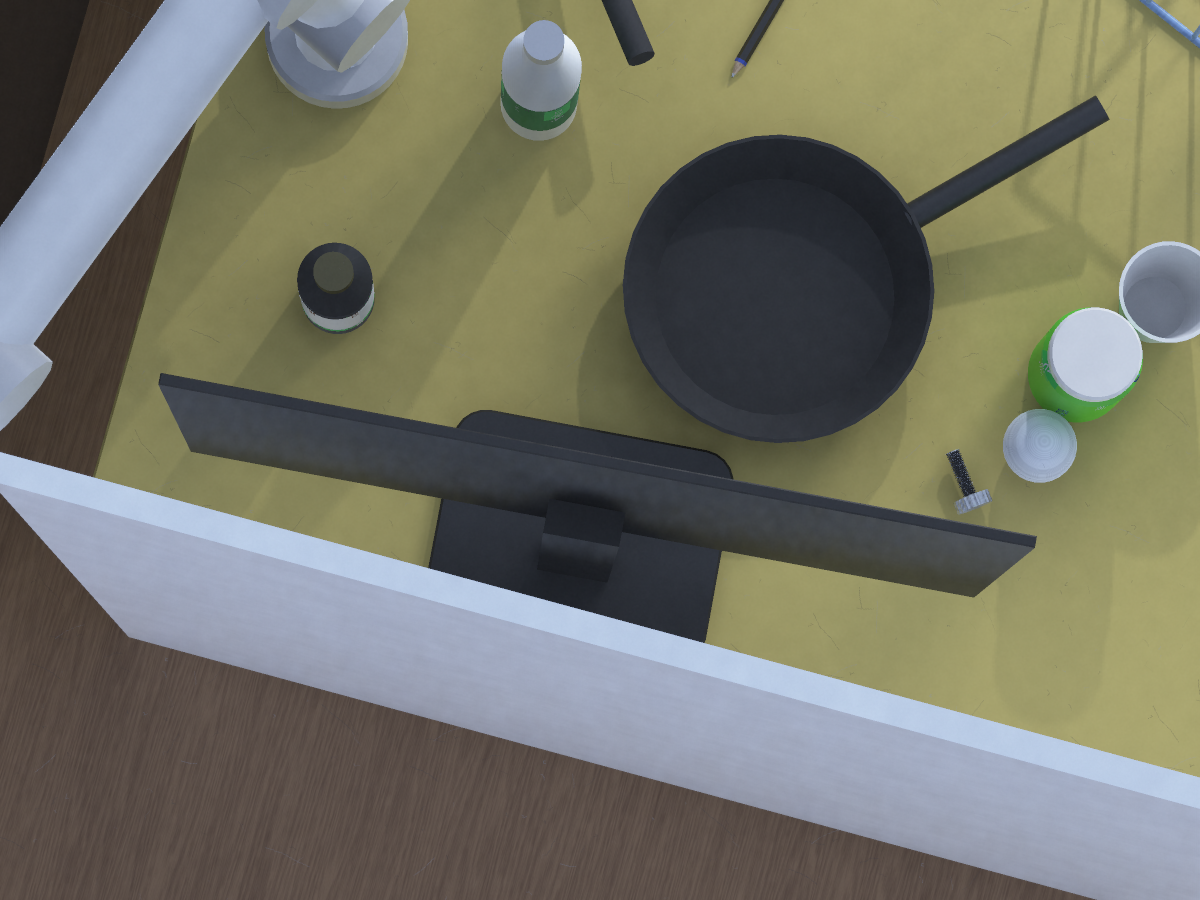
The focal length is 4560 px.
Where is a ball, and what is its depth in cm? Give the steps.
Position in the image: (1039, 445)
Edge pixels: (1003, 446), (1076, 446)
Size in the image = 1076 - 1003 = 73 px
Real size ≈ 5.6 cm
Distance from the camera = focal length × real size / size in the image = 4560 × 5.6 / 73 = 349.8 cm
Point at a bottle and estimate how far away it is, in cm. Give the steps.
Position in the image: (336, 288)
Edge pixels: (300, 295), (372, 281)
Size in the image = √((372 - 300)² + (295 - 281)²) = 73 px
Real size ≈ 5.5 cm
Distance from the camera = focal length × real size / size in the image = 4560 × 5.5 / 73 = 343.6 cm
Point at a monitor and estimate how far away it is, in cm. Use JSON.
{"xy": [588, 505], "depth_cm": 325.1}
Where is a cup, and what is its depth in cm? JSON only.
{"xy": [1162, 292], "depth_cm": 355.1}
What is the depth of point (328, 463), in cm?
328.9
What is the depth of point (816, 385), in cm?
353.4
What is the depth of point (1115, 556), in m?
3.528
